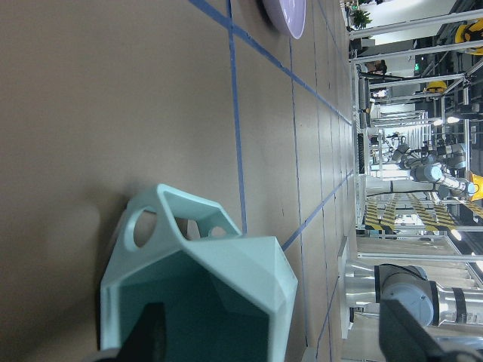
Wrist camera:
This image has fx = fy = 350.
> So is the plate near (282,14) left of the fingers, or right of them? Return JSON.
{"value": "right"}
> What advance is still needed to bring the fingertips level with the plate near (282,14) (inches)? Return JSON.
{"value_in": 9.8}
